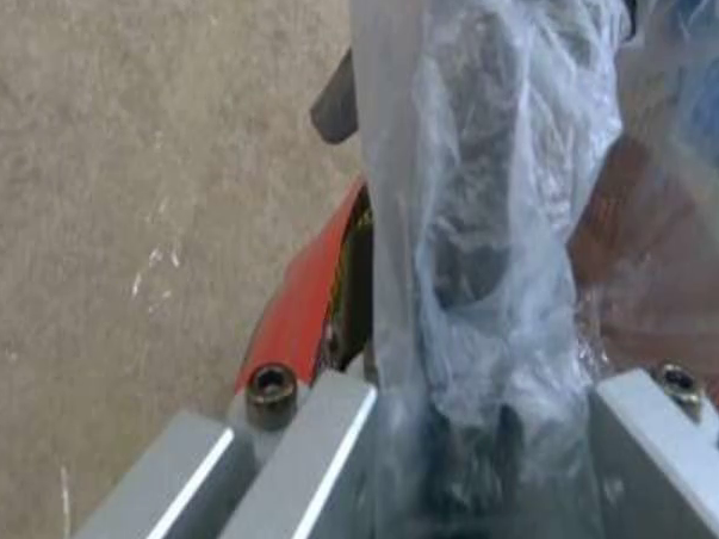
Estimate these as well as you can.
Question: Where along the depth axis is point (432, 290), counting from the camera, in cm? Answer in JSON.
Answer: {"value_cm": 9.4}

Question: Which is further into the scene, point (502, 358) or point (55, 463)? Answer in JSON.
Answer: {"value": "point (55, 463)"}

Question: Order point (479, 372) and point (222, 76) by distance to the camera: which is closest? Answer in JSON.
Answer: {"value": "point (479, 372)"}

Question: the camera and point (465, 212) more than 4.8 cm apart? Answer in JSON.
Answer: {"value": true}

